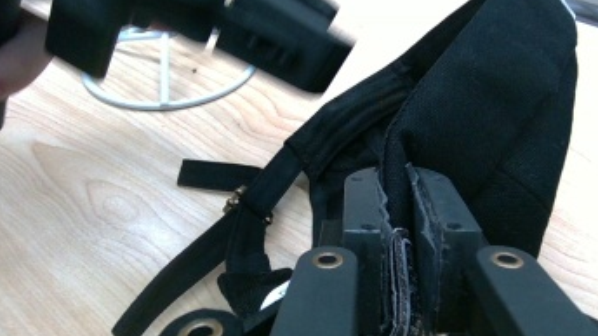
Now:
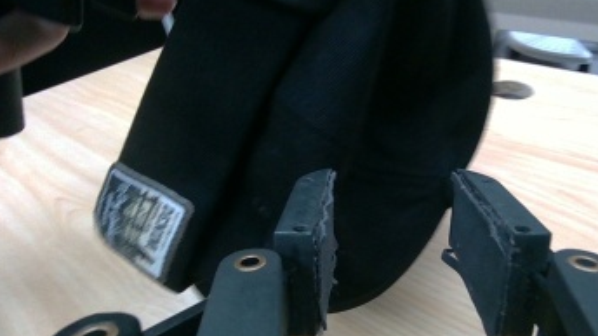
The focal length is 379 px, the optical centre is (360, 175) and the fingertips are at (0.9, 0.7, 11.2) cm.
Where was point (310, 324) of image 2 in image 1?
[374, 322]
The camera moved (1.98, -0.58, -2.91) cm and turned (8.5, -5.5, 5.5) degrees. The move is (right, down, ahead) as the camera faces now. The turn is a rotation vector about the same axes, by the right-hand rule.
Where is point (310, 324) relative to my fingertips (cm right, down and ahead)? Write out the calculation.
Match in image 1: (374, 322)
Lens distortion: small
With the camera's turn undone = (374, 322) rotated by (-8.5, 5.5, -5.5) degrees = (431, 389)
Disparity in x = 431 − 310 = 121 px
Pixels from centre = 431 − 360 = 71 px
Depth = (focal length × move right − pixels from centre × move ahead) ÷ disparity = (379 × 1.98 − 71 × (-2.91)) ÷ 121 = (750.42 − (-206.61)) ÷ 121 = 957.03 ÷ 121 = 7.9 cm
Right of the camera = (x − centre x) × depth ÷ focal length = (310 − 360) × 7.9 ÷ 379 = -1.0 cm
Down from the camera = (y − centre y) × depth ÷ focal length = (324 − 175) × 7.9 ÷ 379 = 3.1 cm
Offset = (right, down, depth) − fingertips = (-1.0, 3.1, 7.9) − (0.9, 0.7, 11.2) = (-1.9, 2.4, -3.3) cm
Would closing now pinch that exact spot? maybe
